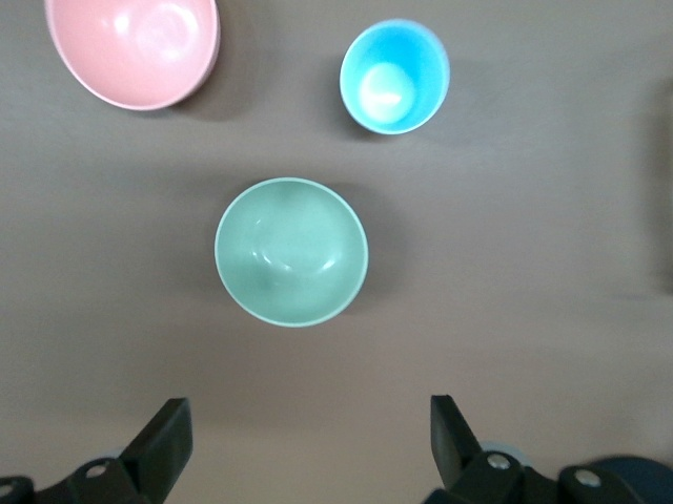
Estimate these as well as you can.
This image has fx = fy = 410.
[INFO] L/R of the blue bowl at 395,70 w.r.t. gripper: Right.
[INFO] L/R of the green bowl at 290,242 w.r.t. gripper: Left.
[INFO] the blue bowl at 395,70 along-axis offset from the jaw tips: 8.6 inches.
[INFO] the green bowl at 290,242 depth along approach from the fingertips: 9.8 inches.
